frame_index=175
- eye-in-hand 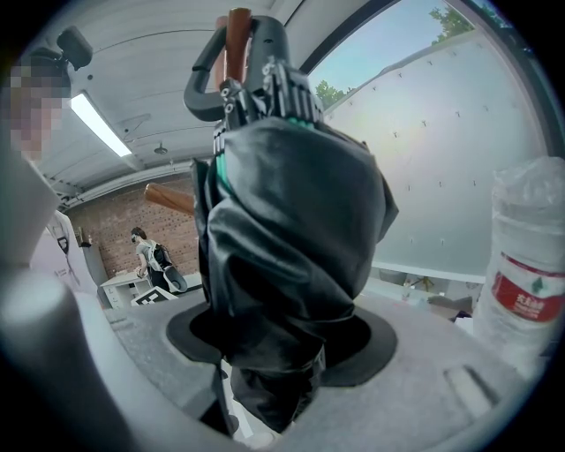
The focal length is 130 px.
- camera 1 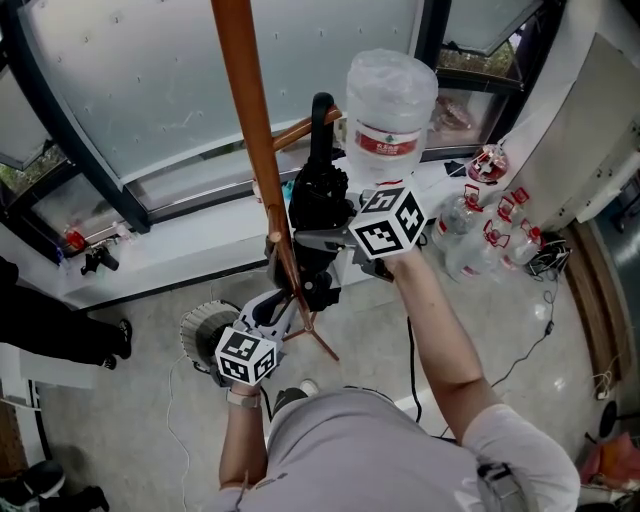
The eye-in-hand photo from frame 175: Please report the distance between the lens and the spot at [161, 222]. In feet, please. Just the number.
6.6
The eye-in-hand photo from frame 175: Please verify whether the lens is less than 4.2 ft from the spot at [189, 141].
no
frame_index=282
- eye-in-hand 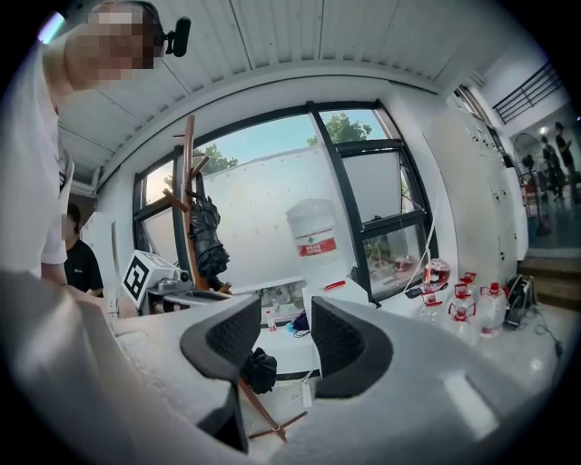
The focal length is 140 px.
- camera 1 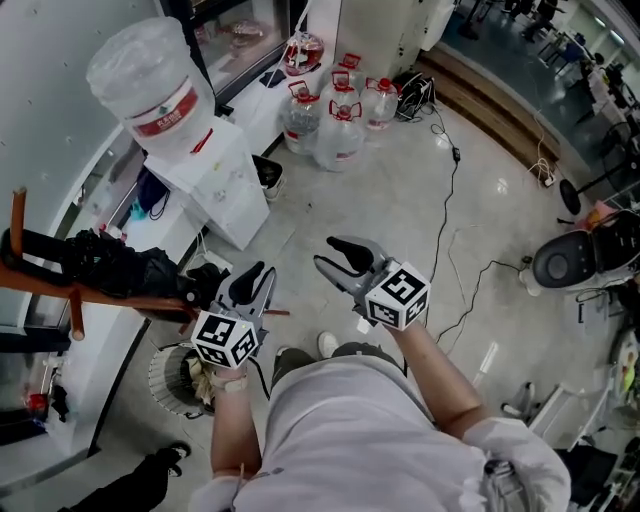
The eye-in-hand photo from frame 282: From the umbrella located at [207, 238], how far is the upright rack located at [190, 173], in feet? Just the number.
0.8
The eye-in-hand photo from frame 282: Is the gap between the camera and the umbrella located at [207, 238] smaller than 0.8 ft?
no
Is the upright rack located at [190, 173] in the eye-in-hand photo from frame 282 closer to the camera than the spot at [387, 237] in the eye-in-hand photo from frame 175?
yes
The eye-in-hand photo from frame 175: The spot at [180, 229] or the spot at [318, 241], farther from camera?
spot at [180, 229]
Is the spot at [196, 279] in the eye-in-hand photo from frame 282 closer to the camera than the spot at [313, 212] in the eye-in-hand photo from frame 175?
no
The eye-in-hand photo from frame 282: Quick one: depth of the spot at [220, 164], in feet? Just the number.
4.3
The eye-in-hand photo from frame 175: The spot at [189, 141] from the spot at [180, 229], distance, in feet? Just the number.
5.3
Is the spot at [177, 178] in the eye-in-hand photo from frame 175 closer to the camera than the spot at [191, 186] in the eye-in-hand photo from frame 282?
no
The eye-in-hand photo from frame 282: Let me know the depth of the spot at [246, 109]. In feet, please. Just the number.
3.8
